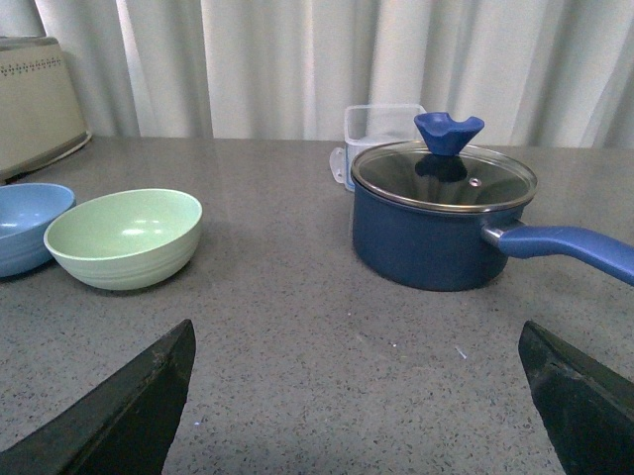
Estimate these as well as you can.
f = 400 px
is the green bowl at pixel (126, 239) on the gripper's right side no
is the whole pot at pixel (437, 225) on the gripper's right side yes
Give the along-axis distance from the fingertip plane to the whole pot. Give it in millimeters. About 210 mm, forward only.
